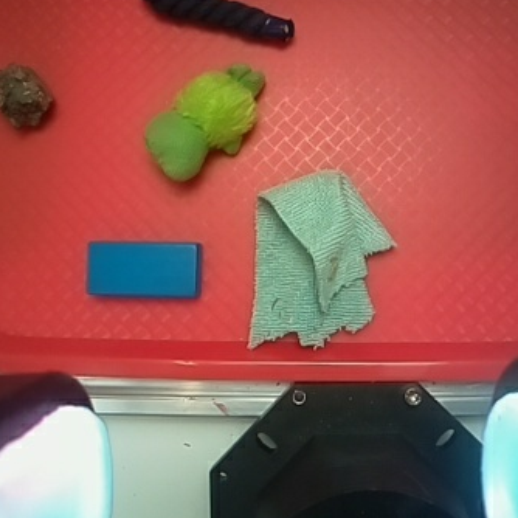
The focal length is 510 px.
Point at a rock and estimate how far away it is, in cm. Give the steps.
Location: (16, 93)
Opposite edges: (1, 112), (38, 75)
Size in the image = sqrt((38 - 1)**2 + (112 - 75)**2) = 52 px
Actual size ~ 3.0 cm
Distance from the camera = focal length * actual size / size in the image = 510 * 3.0 / 52 = 29.4 cm
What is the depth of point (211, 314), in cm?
29.0
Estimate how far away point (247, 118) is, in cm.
27.9
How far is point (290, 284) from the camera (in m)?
0.283
